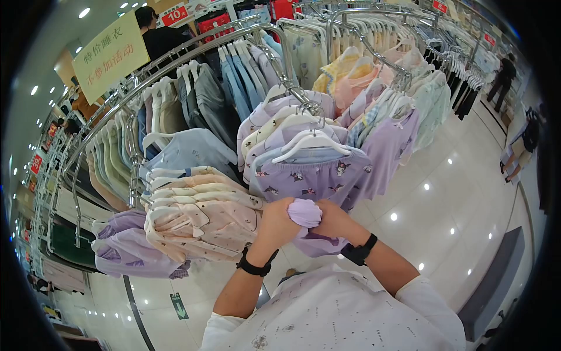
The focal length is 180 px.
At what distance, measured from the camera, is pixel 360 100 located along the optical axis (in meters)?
0.584

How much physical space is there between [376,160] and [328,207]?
1.376 ft

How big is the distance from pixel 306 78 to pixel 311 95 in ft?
1.244

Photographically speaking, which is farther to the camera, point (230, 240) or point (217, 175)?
point (230, 240)

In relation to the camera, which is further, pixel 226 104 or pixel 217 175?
pixel 226 104

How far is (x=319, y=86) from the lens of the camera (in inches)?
25.67

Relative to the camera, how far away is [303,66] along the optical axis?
81.2 centimetres

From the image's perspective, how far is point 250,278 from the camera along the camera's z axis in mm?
313

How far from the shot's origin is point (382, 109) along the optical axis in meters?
0.520

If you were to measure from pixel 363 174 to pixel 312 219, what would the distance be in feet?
1.059

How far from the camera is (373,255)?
323 mm

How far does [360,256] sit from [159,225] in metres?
0.622

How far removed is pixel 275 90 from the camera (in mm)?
557

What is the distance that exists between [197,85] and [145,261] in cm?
90.4

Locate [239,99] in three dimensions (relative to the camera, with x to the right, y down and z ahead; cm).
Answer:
(-14.3, -26.1, 64.0)

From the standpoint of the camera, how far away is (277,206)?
0.351m

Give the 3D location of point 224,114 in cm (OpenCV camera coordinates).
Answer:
(-27.5, -28.0, 88.9)

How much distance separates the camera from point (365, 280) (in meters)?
0.389

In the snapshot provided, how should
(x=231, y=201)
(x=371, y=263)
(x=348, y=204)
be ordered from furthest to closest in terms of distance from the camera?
(x=348, y=204), (x=231, y=201), (x=371, y=263)

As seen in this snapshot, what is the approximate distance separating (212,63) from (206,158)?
125.9cm

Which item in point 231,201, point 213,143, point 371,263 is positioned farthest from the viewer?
point 213,143

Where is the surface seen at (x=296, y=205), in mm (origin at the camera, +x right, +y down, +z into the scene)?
(38, 72, 348)
